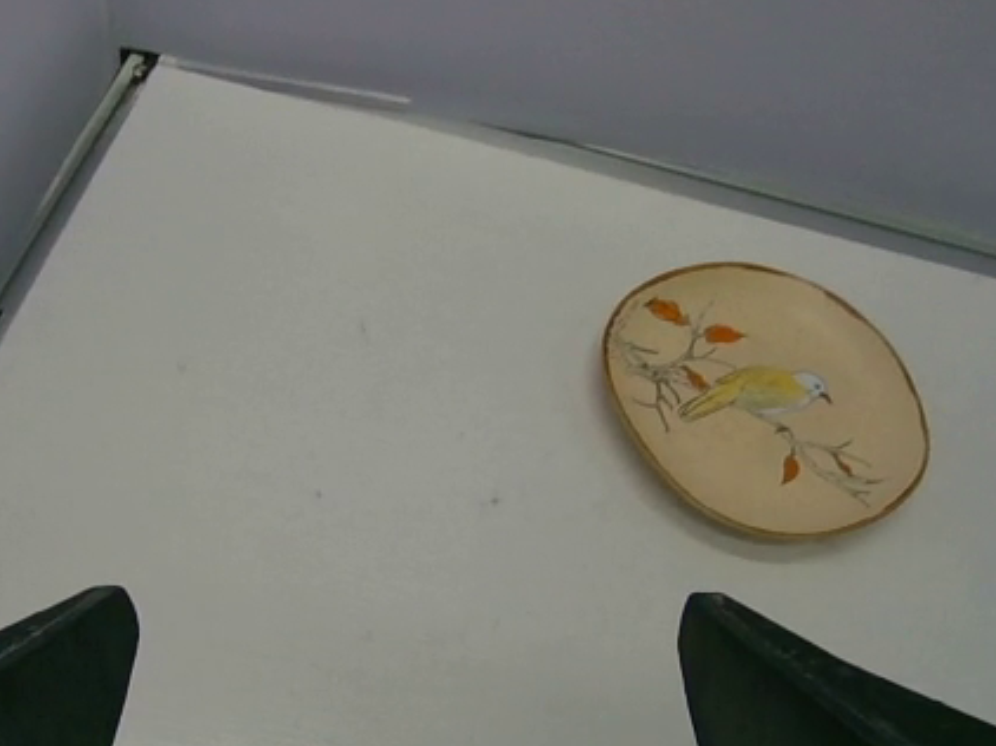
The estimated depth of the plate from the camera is 555 millimeters.
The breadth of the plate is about 194 millimeters.
